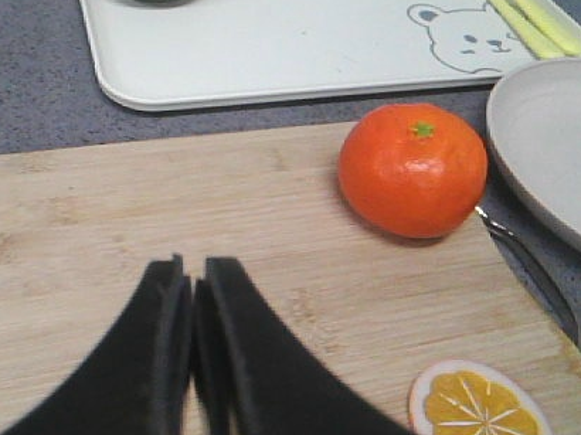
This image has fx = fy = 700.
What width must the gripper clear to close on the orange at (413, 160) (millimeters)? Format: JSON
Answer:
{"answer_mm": 68}
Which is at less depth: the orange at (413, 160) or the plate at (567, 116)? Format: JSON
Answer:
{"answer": "orange"}
